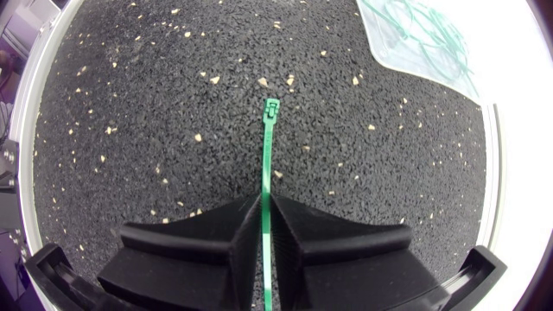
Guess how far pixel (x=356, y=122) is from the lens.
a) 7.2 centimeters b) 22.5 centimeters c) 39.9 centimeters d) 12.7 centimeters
d) 12.7 centimeters
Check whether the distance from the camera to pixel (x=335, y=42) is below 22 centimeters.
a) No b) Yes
b) Yes
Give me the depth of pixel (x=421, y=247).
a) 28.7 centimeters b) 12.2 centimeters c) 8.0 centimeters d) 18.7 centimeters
b) 12.2 centimeters
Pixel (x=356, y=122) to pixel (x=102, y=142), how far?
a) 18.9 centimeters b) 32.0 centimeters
a) 18.9 centimeters
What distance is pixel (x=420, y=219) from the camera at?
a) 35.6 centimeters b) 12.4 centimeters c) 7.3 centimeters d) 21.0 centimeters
b) 12.4 centimeters
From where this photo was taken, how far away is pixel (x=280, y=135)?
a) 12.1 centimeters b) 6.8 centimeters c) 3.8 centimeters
a) 12.1 centimeters
